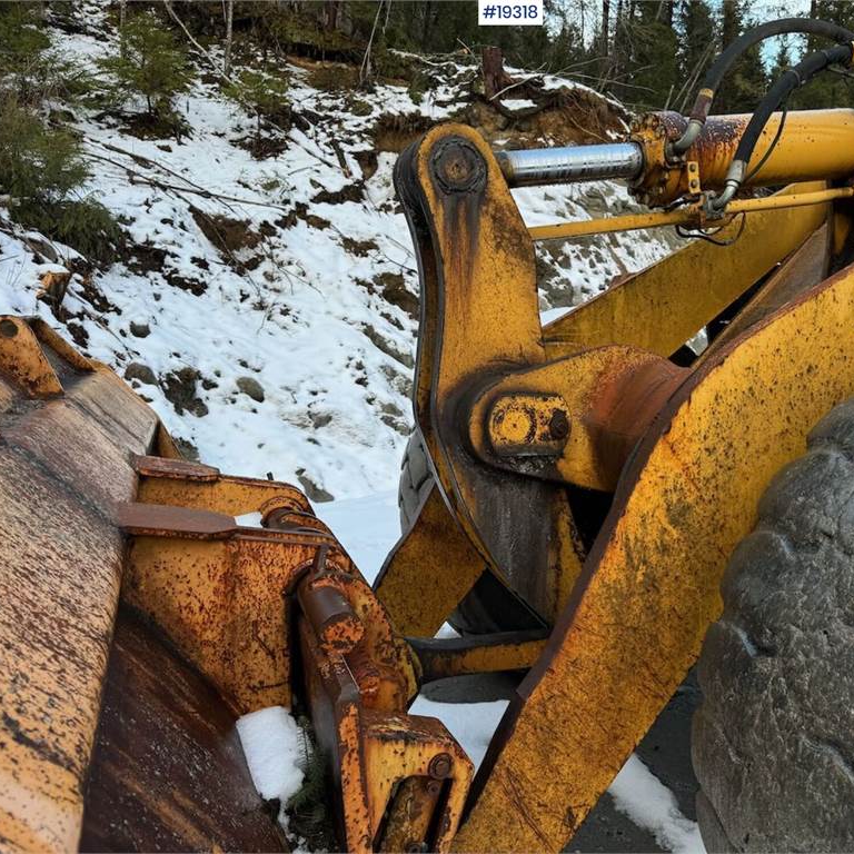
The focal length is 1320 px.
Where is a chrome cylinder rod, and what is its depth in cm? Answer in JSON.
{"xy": [571, 164], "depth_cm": 428.5}
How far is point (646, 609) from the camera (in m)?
3.514
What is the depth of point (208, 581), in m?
3.657
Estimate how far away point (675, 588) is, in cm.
353.1
